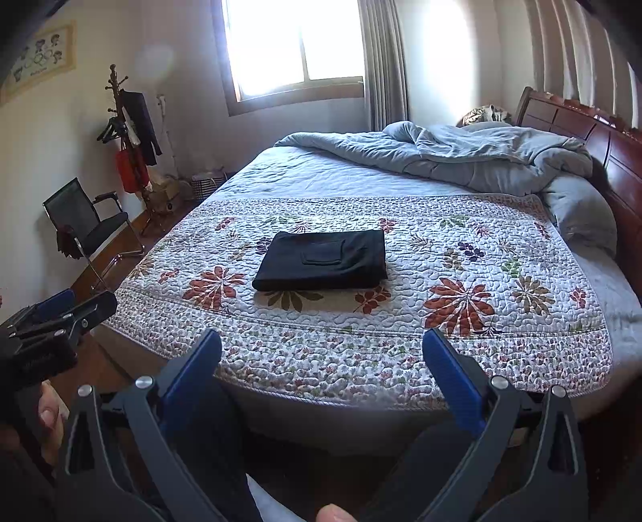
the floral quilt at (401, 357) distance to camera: 41 cm
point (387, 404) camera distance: 35 cm
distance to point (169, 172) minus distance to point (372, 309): 181 cm
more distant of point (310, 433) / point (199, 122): point (199, 122)
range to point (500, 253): 56 cm
